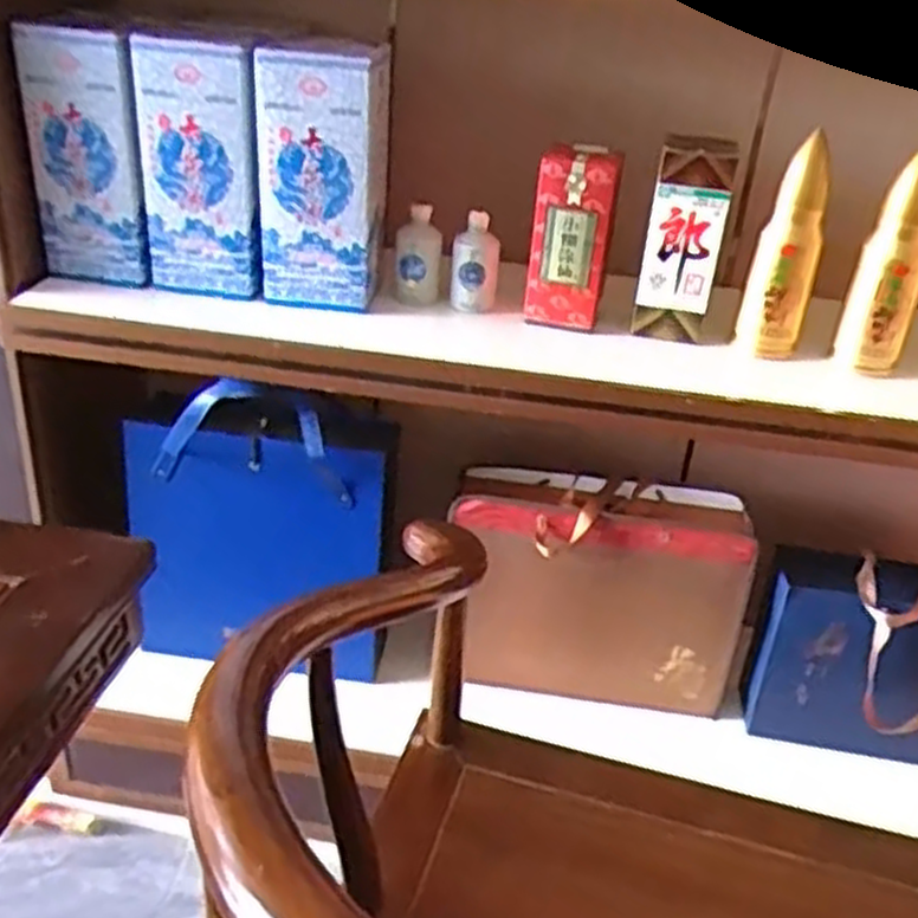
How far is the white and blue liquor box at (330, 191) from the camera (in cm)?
106.2
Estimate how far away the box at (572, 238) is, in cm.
106.7
